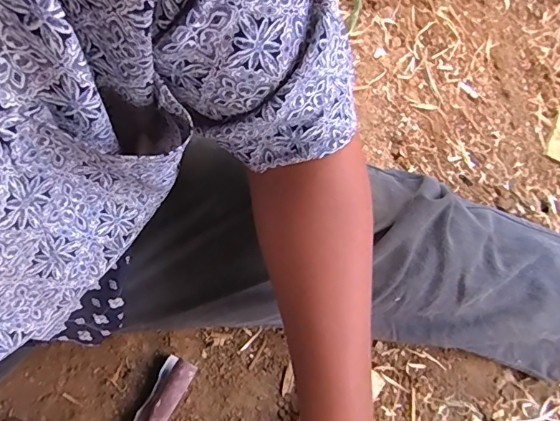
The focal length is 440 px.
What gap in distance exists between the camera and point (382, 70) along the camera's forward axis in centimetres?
61.5

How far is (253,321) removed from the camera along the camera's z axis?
42.4 centimetres

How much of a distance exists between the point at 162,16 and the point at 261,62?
5.3 centimetres

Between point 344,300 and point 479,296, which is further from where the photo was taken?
point 479,296

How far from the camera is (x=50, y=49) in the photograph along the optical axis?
0.571 ft

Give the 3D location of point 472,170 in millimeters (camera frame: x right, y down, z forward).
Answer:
(288, -60, 658)

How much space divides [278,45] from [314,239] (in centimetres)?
12.1

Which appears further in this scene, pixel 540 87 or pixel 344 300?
pixel 540 87

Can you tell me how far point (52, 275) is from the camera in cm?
27.9

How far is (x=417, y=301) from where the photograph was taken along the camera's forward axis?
450mm

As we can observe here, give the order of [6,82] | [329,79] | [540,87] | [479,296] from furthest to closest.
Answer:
1. [540,87]
2. [479,296]
3. [329,79]
4. [6,82]

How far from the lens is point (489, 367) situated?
582 mm

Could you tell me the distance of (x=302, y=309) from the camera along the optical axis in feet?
0.961

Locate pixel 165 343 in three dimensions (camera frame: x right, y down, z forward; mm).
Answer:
(-133, 154, 505)

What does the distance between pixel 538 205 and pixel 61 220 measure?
686mm

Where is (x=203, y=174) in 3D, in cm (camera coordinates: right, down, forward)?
(-6.6, -3.1, 37.5)

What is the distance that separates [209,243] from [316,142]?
0.491 ft

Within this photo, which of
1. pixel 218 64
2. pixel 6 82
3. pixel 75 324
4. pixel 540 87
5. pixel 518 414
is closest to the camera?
pixel 6 82

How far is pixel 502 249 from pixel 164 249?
35.5 centimetres

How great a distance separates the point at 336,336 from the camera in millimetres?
284

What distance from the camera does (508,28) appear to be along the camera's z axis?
755 mm

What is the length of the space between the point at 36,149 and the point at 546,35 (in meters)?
0.871

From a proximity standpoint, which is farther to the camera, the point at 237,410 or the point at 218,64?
the point at 237,410
